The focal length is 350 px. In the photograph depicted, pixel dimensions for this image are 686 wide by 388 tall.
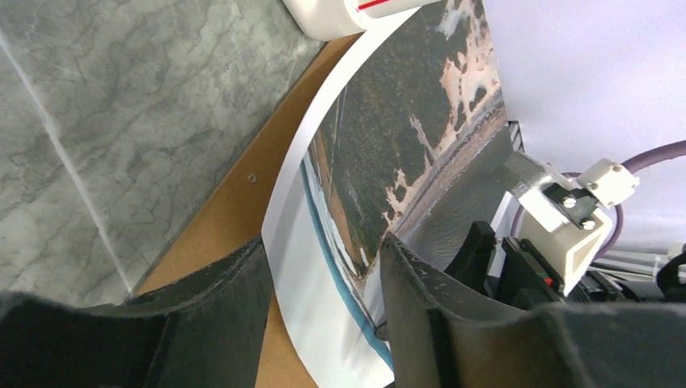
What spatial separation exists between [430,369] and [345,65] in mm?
208

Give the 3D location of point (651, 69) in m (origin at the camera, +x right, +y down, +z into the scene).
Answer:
(0.363, -0.149, 0.405)

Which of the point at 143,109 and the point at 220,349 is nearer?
the point at 220,349

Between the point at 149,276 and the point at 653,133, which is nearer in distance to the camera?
the point at 149,276

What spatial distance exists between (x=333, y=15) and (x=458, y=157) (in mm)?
238

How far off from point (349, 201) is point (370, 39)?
118mm

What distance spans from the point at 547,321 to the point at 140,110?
0.17 metres

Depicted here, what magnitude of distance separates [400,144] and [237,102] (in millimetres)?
153

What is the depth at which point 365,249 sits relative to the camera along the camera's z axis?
0.870 feet

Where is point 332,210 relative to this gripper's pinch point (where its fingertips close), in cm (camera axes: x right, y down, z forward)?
(-0.1, -0.8, 8.7)

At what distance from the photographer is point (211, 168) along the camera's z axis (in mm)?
176

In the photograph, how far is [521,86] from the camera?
0.50 m

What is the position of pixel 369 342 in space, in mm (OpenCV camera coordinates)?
(21, 115, 275)

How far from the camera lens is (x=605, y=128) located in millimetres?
481

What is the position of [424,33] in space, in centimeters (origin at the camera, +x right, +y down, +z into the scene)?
(7.3, -14.5, 31.0)

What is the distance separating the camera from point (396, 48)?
0.28 metres

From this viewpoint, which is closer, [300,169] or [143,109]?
[143,109]

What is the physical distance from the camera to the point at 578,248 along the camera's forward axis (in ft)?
0.63

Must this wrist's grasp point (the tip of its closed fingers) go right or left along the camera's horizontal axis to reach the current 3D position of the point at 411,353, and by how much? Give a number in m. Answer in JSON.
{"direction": "right", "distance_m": 0.021}

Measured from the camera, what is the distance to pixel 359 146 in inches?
10.06

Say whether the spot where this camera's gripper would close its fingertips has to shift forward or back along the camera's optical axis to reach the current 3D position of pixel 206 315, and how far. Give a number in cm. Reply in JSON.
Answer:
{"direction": "back", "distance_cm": 7.9}

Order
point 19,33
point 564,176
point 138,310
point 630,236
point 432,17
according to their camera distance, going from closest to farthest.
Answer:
point 138,310 < point 19,33 < point 564,176 < point 432,17 < point 630,236

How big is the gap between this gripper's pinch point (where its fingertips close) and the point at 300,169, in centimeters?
7.4

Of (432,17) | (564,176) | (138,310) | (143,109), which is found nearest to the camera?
(138,310)

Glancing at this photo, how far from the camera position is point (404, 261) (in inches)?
4.15

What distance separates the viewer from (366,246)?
0.873 feet

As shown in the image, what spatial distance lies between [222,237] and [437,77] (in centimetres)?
25.4
